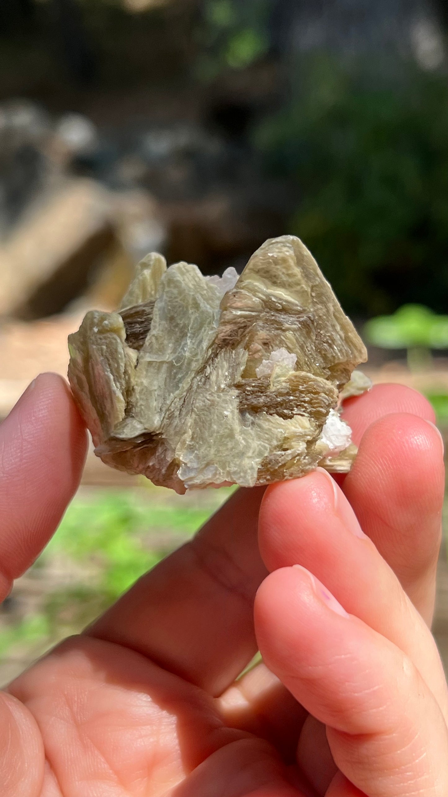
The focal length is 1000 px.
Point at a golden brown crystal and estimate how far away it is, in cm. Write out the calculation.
Position in the image: (219, 372)
Endpoints: (73, 394), (365, 351)
Apparent size = sqrt((365 - 73)^2 + (394 - 351)^2) = 295 px
Real size ≈ 5.2 cm
Depth = focal length * real size / apparent size = 1000 * 5.2 / 295 = 17.6 cm
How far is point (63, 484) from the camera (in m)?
0.18
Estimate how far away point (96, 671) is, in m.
0.18
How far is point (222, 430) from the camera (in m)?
0.17
